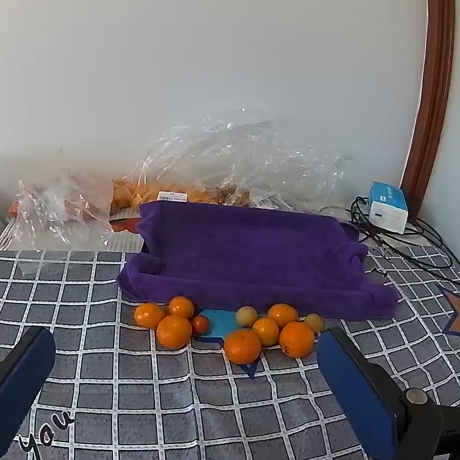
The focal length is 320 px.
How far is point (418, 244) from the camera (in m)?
0.555
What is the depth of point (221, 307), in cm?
39.6
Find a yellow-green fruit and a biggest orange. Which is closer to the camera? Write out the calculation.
Yellow-green fruit: at (244, 316), depth ≈ 36.8 cm
Biggest orange: at (241, 347), depth ≈ 32.2 cm
Comparison: 32.2 < 36.8
Closer: biggest orange
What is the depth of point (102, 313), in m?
0.377
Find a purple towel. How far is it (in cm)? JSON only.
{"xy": [221, 256], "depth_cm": 48.5}
